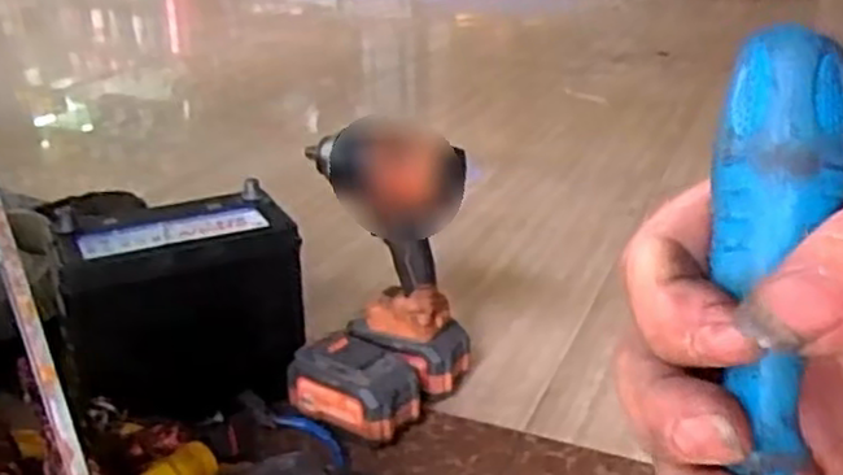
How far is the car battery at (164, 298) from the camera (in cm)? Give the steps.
Opposite edges: (60, 298), (302, 298)
True size ~ 25.3 cm
Size in the image = 302 - 60 = 242 px
Focal length ~ 890 px
Depth = focal length * true size / size in the image = 890 * 25.3 / 242 = 93.0 cm
